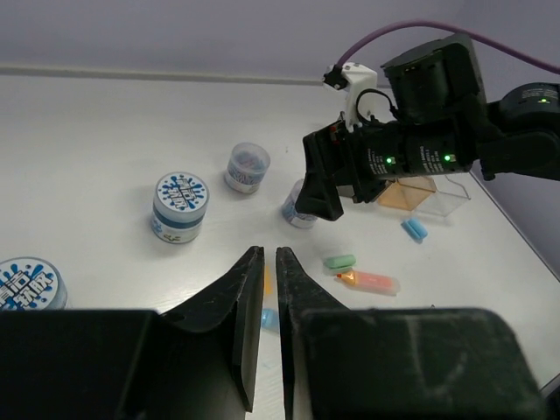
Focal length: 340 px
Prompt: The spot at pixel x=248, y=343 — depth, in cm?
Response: 10.7

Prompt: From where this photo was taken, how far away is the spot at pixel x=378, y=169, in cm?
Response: 36.3

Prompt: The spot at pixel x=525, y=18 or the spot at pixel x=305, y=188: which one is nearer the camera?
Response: spot at pixel x=305, y=188

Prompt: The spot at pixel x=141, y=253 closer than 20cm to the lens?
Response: nope

